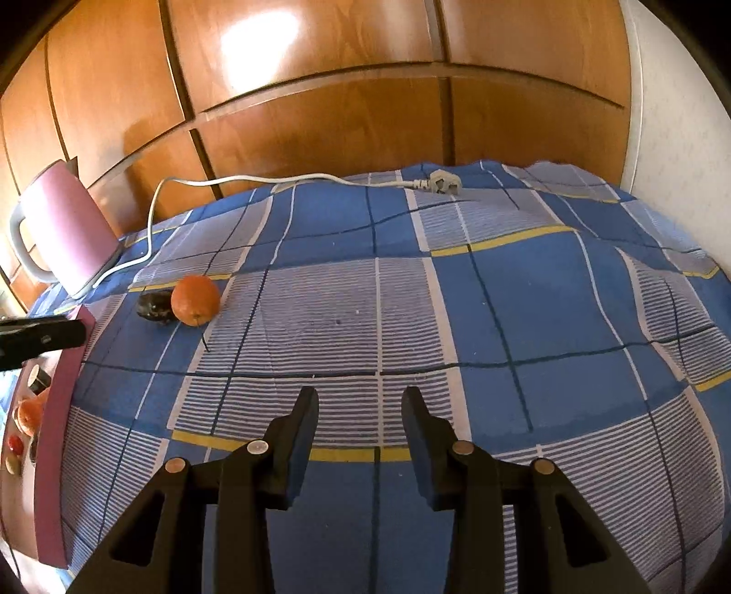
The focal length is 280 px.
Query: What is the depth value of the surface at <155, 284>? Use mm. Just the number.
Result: 259
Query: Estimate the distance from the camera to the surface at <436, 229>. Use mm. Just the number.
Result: 225
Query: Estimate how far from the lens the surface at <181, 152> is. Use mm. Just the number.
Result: 344
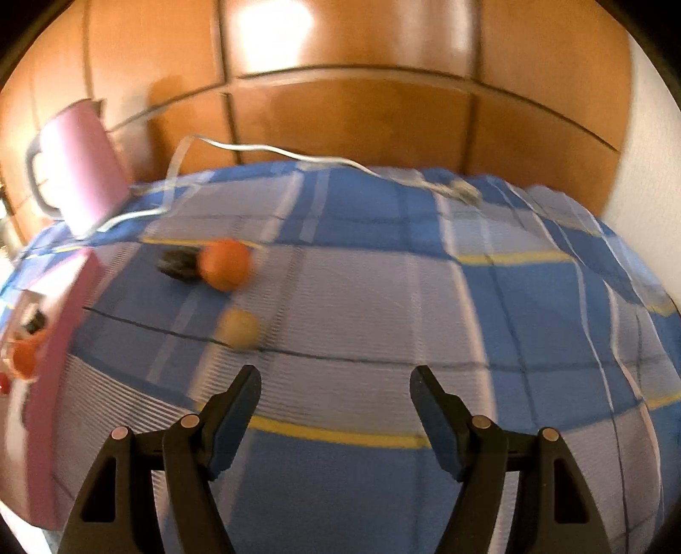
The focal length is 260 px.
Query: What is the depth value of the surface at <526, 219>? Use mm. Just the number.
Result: 268
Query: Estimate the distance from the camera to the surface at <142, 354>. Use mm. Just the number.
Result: 150
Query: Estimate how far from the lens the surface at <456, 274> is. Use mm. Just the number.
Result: 201
